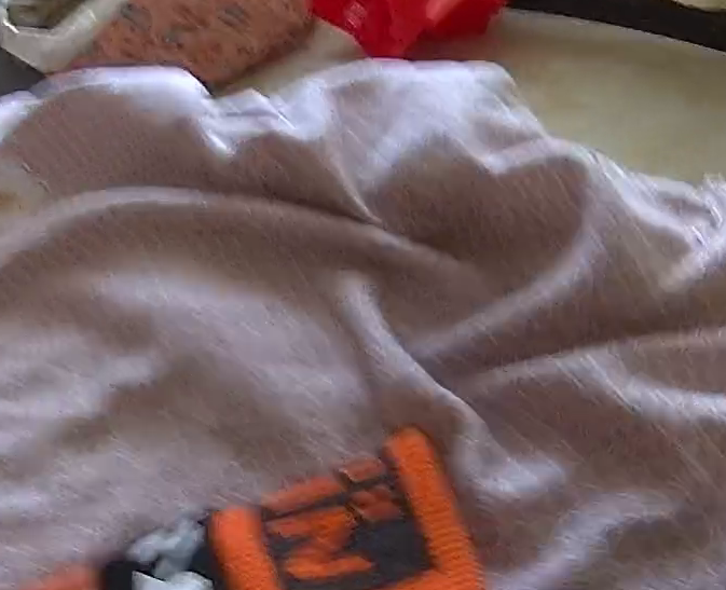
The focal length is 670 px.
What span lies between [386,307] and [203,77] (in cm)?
111.8

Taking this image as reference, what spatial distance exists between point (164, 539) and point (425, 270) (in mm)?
76

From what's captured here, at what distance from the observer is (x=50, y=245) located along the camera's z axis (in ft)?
0.583

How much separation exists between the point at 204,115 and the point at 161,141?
0.016 meters

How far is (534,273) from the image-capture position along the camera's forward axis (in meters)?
0.132

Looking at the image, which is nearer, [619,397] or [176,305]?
[619,397]

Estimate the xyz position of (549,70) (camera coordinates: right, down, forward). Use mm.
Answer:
(323, -402, 1084)

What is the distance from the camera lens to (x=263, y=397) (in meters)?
0.138

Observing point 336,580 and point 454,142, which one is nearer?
point 336,580

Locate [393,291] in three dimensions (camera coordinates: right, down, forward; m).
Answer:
(0.006, -0.001, 0.141)

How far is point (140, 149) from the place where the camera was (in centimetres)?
17.8

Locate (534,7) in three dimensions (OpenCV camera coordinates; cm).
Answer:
(33.9, -58.2, 119.9)

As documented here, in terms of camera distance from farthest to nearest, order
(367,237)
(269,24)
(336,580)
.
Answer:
(269,24) → (367,237) → (336,580)

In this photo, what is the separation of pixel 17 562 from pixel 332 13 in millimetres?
1179

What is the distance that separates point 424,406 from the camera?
12.2 centimetres

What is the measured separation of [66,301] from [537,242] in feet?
0.401

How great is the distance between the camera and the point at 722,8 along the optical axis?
0.980m

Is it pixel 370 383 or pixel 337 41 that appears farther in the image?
pixel 337 41

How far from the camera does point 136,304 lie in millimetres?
161

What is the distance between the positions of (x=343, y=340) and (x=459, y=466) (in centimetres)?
4.0

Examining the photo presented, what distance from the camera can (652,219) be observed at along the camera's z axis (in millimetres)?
128

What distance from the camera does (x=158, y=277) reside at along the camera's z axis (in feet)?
0.533

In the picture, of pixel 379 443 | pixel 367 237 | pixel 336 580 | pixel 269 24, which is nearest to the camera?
pixel 336 580
